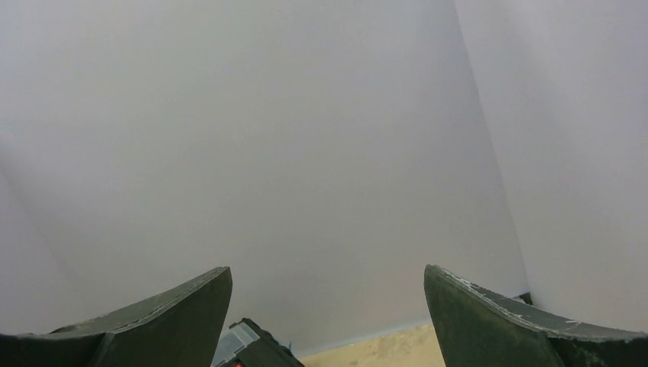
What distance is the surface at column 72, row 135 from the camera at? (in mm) 824 mm
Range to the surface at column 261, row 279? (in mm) 894 mm
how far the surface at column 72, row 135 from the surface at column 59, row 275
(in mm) 405 mm
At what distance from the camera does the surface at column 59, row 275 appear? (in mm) 919 mm
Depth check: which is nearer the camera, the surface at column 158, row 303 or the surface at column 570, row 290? the surface at column 158, row 303
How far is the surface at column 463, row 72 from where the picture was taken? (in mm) 711 mm
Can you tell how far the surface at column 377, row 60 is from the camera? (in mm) 718 mm
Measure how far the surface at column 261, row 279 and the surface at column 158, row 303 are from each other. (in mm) 847 mm
